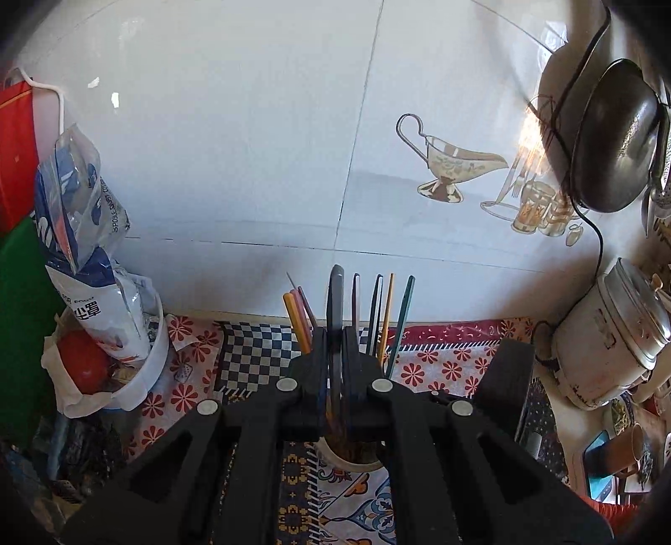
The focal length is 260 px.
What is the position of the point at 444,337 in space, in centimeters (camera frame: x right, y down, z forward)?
(18.1, 11.3, 39.6)

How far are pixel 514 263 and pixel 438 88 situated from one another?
0.27 m

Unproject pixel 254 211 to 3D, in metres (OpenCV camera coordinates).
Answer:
(-0.081, -0.058, 0.244)

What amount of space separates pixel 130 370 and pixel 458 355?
1.617 feet

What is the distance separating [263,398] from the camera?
2.74 inches

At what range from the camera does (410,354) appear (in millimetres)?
389

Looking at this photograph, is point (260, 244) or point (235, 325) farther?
point (235, 325)

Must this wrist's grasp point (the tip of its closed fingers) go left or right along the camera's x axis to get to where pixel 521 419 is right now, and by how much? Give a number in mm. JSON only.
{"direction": "right", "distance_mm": 89}

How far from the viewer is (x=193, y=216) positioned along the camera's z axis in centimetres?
23.9

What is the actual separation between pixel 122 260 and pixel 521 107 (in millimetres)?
512

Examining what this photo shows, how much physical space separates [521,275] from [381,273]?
0.24m

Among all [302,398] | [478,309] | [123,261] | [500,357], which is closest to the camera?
[302,398]

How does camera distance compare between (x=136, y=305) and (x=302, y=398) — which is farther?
(x=136, y=305)

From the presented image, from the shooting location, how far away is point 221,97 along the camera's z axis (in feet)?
0.53

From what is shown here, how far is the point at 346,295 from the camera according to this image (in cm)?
33.6

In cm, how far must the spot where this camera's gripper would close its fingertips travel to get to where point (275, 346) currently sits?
26.5

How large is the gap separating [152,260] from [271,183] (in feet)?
0.65

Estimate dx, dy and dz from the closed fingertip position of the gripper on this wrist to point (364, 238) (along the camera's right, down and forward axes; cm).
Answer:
(3.1, -6.9, 14.4)

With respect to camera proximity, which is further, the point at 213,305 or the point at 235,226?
the point at 213,305

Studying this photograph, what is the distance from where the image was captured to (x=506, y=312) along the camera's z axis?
401 millimetres

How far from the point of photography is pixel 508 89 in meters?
0.16

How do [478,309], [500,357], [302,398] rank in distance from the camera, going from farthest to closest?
1. [478,309]
2. [500,357]
3. [302,398]

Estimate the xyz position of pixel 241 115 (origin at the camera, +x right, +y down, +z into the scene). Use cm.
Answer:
(-7.9, -13.0, 17.7)

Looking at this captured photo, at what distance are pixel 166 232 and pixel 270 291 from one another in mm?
152

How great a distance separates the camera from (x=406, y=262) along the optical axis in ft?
0.99

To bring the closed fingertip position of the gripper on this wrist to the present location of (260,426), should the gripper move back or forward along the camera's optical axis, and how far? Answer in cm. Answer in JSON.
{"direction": "back", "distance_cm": 7.3}

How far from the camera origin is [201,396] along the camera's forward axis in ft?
0.86
